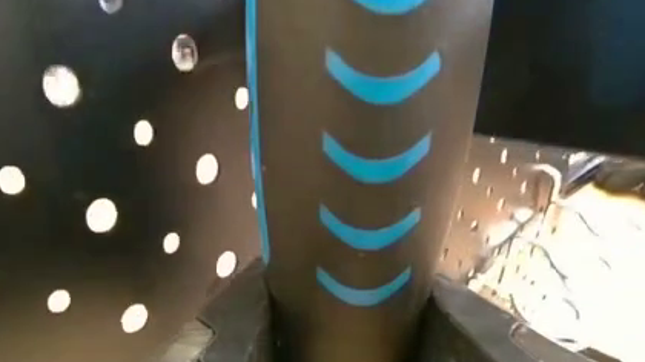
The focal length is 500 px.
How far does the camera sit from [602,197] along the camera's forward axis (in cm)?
51.9

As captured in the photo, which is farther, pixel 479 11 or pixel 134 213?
pixel 134 213

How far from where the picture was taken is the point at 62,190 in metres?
0.09

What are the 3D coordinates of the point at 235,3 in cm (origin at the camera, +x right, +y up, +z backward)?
(-2.0, 3.9, -11.1)

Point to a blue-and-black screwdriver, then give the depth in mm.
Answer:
[364, 148], 65 mm

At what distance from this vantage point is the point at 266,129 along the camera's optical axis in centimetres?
7.1

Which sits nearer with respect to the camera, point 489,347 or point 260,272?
point 489,347

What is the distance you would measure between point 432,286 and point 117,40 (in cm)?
7.4

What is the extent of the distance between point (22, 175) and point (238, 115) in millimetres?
50

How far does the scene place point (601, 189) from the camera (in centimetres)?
53.7

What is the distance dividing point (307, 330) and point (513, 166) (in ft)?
0.69

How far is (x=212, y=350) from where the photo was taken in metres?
0.06

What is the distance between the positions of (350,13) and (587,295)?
0.40 meters

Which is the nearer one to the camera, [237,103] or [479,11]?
[479,11]

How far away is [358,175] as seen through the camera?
6.7 cm

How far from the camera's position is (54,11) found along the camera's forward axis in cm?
8.4

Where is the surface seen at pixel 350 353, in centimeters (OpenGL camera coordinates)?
(0.4, -2.8, -7.9)

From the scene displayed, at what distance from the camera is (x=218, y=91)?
113 millimetres
